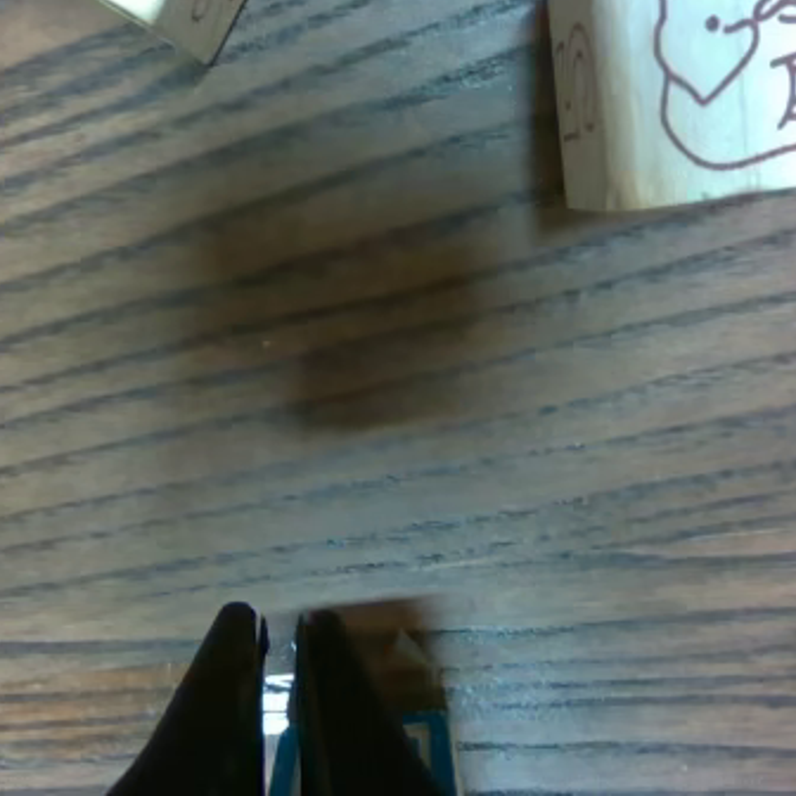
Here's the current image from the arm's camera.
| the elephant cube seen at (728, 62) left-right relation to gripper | right |
